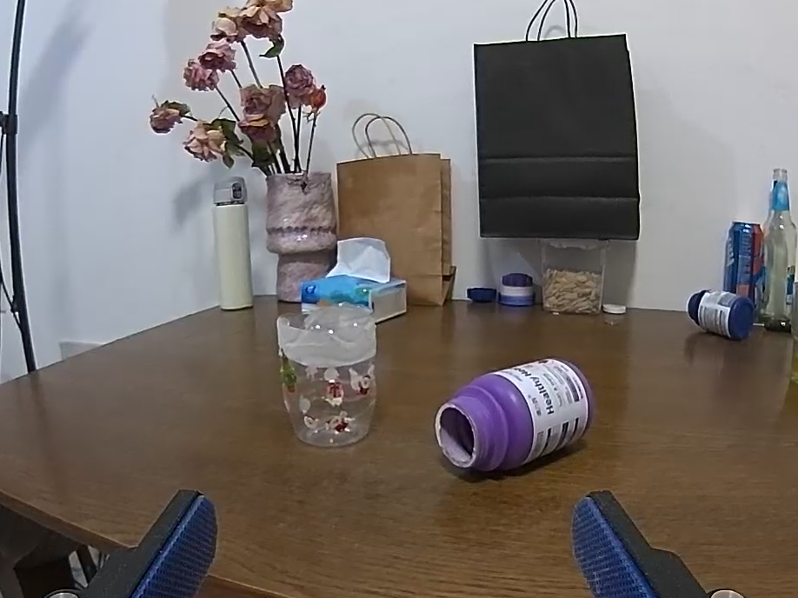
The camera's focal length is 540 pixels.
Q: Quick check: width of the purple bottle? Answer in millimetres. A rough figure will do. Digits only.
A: 59
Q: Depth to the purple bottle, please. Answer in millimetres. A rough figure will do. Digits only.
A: 308
